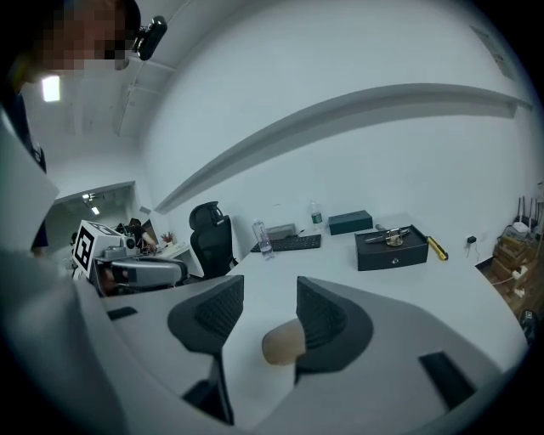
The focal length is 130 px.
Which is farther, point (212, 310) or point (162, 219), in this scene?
point (162, 219)

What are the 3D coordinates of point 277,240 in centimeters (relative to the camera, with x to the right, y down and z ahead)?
(3.9, 17.2, 83.0)

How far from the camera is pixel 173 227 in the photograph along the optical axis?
1.862 m

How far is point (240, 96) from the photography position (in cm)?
68.0

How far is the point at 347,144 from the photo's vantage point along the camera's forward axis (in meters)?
0.649

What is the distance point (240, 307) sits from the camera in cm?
9.8

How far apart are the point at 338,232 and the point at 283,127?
73.0 cm

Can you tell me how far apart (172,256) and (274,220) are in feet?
4.566

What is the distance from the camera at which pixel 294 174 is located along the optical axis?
0.839 m

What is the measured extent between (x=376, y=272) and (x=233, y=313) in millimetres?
449

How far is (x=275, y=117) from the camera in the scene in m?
0.639

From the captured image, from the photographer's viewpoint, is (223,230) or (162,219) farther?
(162,219)

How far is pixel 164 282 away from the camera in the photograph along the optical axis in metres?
0.126

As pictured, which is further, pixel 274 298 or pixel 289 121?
pixel 289 121

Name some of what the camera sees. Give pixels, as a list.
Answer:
- case (280, 345)

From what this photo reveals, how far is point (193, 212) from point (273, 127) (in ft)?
2.451

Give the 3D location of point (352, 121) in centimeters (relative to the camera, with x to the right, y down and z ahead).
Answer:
(48.1, -55.4, 59.2)

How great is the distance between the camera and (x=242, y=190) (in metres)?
1.055
